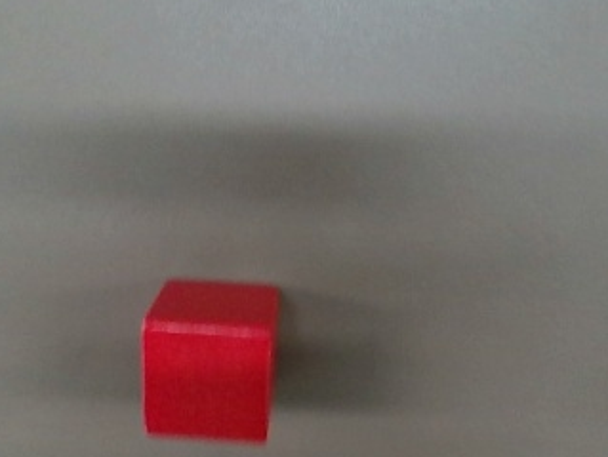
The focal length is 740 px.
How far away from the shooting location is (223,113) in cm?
29.0

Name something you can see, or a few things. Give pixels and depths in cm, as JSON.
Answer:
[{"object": "red block", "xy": [210, 360], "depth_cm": 26.3}]

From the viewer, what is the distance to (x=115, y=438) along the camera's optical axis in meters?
0.325

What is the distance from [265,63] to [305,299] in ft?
0.315

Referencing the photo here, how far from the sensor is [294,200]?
11.76 inches

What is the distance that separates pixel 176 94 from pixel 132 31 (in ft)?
0.092

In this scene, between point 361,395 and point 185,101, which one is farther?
point 361,395

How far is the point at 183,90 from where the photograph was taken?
28.8cm

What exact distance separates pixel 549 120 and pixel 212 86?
129mm

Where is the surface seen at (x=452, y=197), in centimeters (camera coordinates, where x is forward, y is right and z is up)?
(29.8, 5.8, 1.2)

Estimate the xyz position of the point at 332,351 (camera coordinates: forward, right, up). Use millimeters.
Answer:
(314, 12, -53)

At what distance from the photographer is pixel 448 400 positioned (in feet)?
1.048

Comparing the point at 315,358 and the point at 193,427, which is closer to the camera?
the point at 193,427

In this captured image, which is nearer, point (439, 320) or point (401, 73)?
point (401, 73)

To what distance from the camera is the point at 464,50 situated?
0.934 ft

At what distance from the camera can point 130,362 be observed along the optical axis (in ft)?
1.037

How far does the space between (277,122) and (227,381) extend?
0.101 meters

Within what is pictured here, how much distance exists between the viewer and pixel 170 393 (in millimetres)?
267
